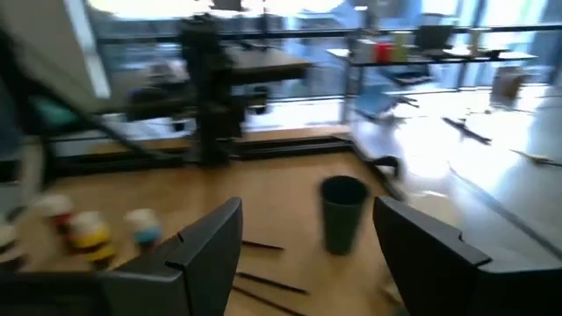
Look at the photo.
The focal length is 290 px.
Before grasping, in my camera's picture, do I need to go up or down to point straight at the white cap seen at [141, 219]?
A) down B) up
A
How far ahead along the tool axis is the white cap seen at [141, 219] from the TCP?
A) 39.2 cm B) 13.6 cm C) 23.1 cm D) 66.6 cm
C
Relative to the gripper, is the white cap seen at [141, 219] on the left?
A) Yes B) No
A
